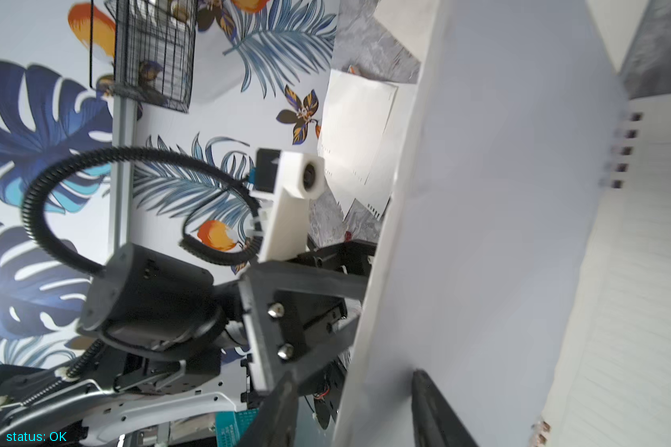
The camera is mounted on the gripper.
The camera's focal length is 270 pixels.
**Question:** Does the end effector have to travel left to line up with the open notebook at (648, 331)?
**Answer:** No.

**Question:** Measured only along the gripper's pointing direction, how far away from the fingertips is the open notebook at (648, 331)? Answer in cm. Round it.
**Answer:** 5 cm.

